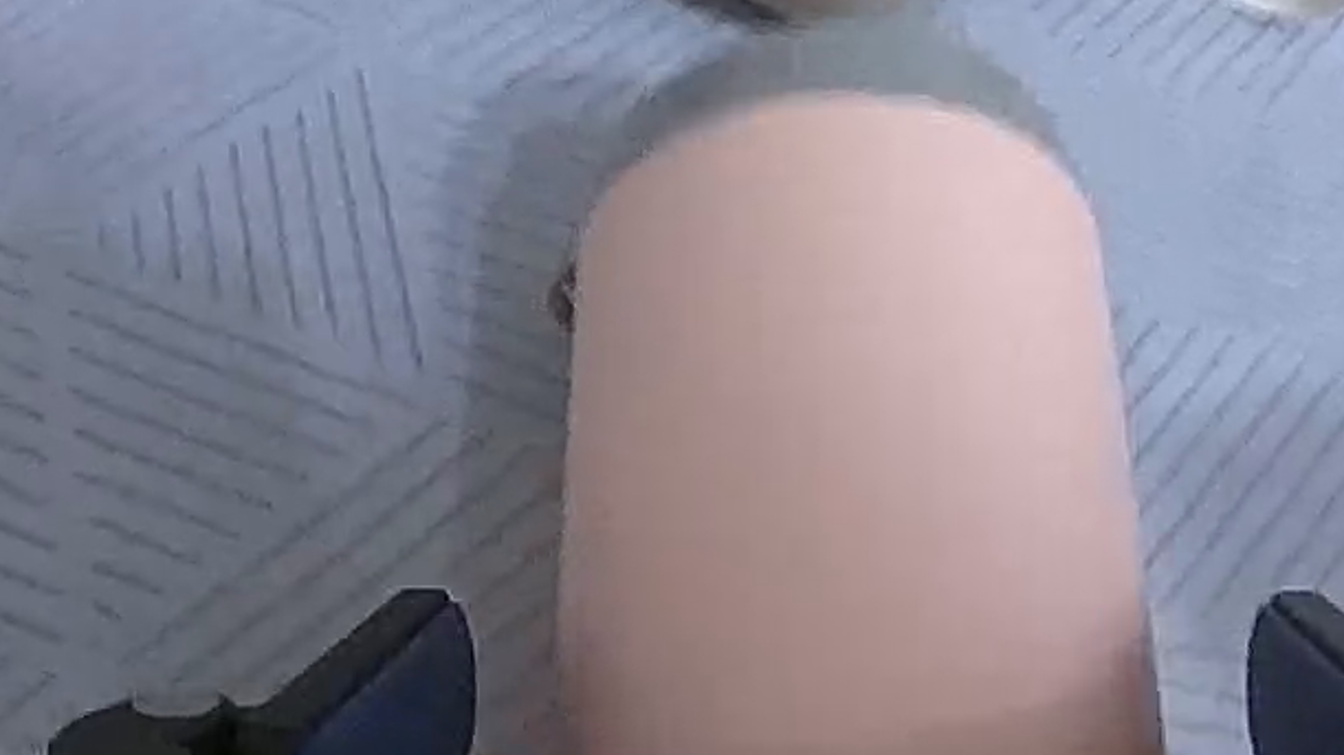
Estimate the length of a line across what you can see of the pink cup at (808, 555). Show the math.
Physical size ≈ 5.6 cm
Edge pixels: (562, 555), (1142, 555)
Apparent size = 1142 - 562 = 580 px
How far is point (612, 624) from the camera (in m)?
0.148
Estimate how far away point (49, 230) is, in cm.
20.6
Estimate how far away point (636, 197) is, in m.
0.175
